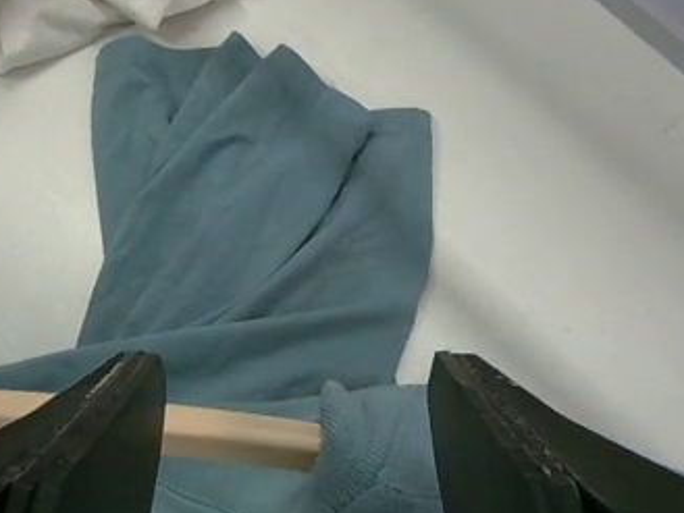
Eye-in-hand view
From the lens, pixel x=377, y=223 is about 52 cm away.
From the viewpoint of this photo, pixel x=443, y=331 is 52 cm away.
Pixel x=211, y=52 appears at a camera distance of 58 cm.
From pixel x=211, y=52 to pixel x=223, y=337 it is 23 cm.
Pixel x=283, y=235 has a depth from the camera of 50 cm.
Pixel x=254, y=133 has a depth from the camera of 53 cm.
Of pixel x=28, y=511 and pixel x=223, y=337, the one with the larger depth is pixel x=223, y=337.
